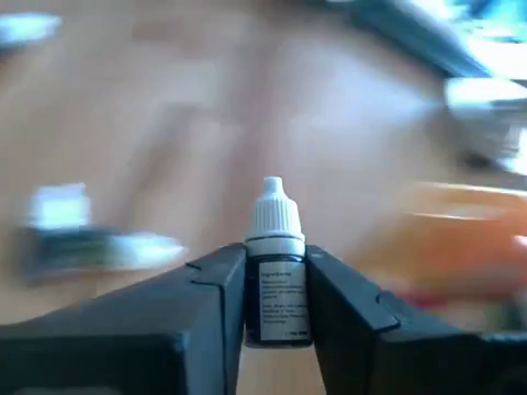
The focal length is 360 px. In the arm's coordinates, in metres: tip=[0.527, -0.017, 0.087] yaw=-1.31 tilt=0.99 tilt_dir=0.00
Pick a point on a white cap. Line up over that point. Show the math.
White cap: pixel (275, 214)
Where the gripper would land: (277, 259)
Gap right in the picture: about -0.006 m
Gap up in the picture: about 0.007 m
Picture right, in the arm's axes = (cos(yaw), sin(yaw)) = (cos(-1.31), sin(-1.31)) = (0.258, -0.966)
Picture up, in the arm's axes = (-sin(yaw), cos(yaw)) = (0.966, 0.258)
Move = gap right * picture right + gap up * picture up = -0.006 * (0.258, -0.966) + 0.007 * (0.966, 0.258) = (0.005, 0.008) m
New position = tip + move = (0.527, -0.017) + (0.005, 0.008) = (0.532, -0.009) m
Length of the move = sqrt(0.005^2 + 0.008^2) = 0.009 m
Lined up before the move (within 0.02 m)? 0.009 < 0.02, so yes
